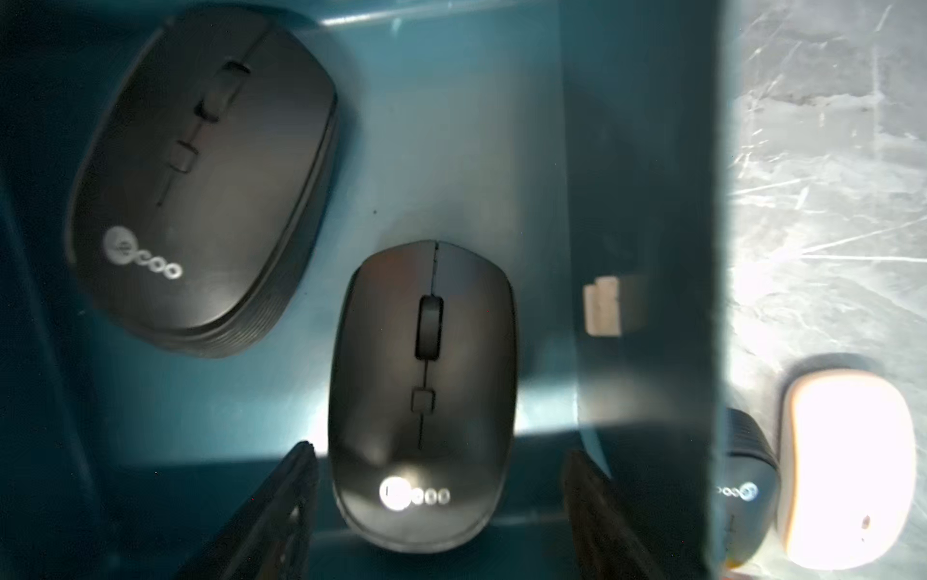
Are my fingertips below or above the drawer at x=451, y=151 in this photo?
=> below
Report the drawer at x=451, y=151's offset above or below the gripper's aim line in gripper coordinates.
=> up by 0.076 meters
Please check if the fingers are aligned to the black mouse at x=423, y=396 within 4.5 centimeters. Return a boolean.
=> true
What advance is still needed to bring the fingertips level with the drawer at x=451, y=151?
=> 0.053 meters
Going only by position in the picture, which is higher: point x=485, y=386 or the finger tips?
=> point x=485, y=386
